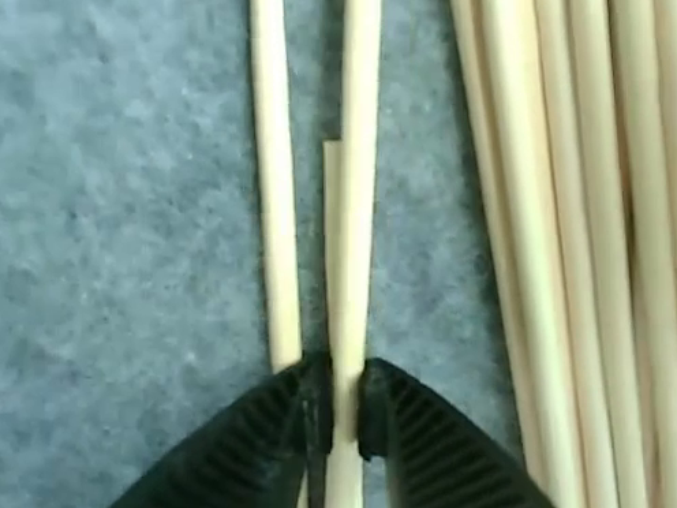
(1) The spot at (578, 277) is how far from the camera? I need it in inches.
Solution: Estimated at 4 in.
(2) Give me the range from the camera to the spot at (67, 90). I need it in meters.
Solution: Depth: 0.10 m.
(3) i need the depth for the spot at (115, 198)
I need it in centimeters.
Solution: Somewhere near 11 cm.
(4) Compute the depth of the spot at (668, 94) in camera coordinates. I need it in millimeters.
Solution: I'd estimate 100 mm.
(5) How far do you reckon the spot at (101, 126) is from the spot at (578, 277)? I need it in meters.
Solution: 0.09 m
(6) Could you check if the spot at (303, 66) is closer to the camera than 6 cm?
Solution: no
